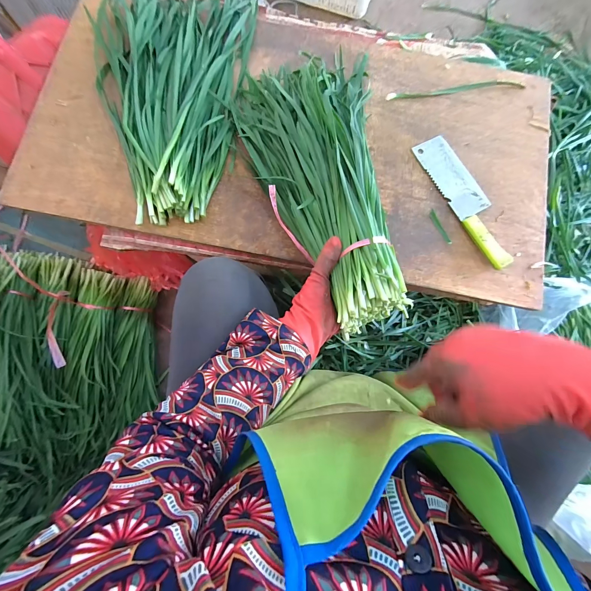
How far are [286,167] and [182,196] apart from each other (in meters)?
0.16

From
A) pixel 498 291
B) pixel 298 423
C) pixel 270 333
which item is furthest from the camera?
pixel 498 291

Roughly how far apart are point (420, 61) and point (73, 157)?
650mm

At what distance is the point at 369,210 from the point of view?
1.208ft

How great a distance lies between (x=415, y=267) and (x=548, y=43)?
1.22 m

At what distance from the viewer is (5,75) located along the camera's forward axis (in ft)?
1.87

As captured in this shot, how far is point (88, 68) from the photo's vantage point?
51.5 centimetres

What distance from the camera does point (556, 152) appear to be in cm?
65.7

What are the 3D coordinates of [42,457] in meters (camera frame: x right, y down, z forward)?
(-0.519, 0.332, 0.587)

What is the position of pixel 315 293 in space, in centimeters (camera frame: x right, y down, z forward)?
(2.5, -0.3, 36.3)

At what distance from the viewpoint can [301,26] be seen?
22.14 inches

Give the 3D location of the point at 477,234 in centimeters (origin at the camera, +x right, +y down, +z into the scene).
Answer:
(29.8, -10.0, 46.8)

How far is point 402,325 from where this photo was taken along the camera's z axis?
70.8 cm

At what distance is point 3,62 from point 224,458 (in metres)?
0.85

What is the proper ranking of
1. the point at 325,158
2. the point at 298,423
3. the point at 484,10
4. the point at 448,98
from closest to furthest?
the point at 298,423 < the point at 325,158 < the point at 448,98 < the point at 484,10

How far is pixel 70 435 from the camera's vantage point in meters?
0.62

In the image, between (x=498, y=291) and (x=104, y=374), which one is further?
(x=104, y=374)

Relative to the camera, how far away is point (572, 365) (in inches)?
7.70

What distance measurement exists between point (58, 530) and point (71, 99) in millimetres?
647

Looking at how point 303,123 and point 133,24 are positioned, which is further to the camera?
point 133,24

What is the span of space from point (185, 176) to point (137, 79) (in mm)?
190

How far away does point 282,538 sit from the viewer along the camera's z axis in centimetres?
15.6
